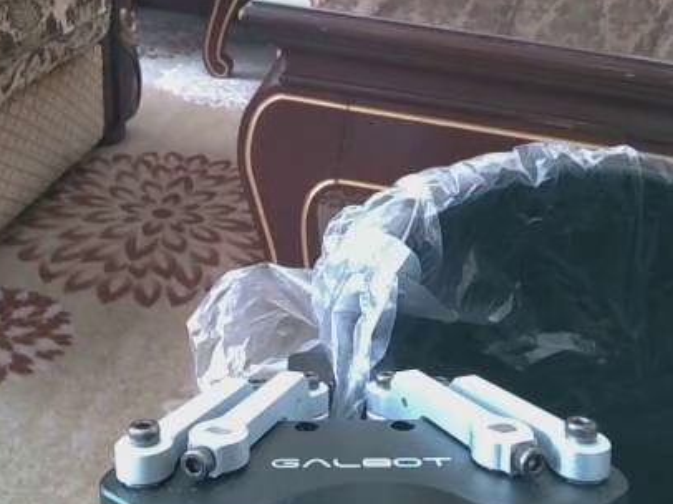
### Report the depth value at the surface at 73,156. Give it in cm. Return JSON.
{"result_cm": 121.0}

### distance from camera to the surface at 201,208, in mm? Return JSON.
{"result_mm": 1240}

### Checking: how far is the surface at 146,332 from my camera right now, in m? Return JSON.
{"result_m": 0.926}

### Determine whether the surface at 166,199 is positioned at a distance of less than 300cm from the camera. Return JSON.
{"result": true}

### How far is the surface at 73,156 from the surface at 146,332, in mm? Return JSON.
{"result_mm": 470}

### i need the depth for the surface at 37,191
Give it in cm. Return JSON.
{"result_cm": 108.3}

